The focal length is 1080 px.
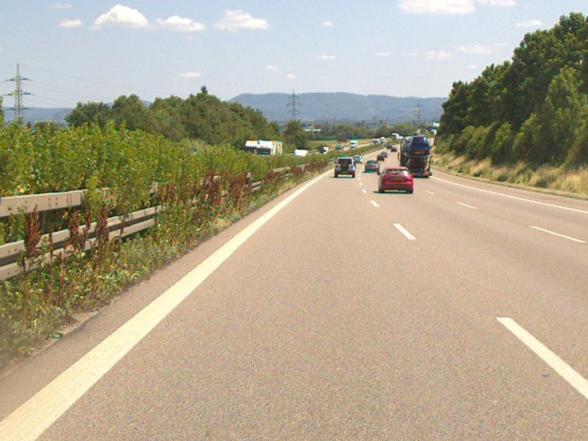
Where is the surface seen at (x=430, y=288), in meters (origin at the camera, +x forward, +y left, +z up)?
(13.57, -1.72, -0.81)

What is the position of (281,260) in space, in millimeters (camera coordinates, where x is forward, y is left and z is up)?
(17338, 194, -606)

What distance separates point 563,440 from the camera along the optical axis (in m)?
6.06

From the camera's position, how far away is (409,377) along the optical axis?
26.1ft

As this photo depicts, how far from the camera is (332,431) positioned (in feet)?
20.8

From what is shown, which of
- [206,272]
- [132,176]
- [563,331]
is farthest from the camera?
[132,176]

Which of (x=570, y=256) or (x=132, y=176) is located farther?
(x=570, y=256)

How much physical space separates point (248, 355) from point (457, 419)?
2.52 m

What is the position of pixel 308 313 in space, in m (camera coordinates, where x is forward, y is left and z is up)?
(11.32, -0.15, -0.91)

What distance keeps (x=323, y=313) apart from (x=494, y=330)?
1935 millimetres

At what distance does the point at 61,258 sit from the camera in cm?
1090

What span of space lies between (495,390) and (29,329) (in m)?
3.75

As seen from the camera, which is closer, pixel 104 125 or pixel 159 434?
pixel 159 434

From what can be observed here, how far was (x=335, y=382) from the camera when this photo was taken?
7693 millimetres

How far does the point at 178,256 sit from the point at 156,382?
994cm

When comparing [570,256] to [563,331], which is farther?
[570,256]

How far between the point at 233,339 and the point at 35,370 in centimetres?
206

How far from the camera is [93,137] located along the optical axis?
15.4 m

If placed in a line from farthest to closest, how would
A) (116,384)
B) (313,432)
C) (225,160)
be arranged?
1. (225,160)
2. (116,384)
3. (313,432)

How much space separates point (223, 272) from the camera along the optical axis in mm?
15388

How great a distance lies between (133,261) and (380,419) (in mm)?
9163

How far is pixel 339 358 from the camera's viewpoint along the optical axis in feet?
28.3

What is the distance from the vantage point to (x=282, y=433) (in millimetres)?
6263
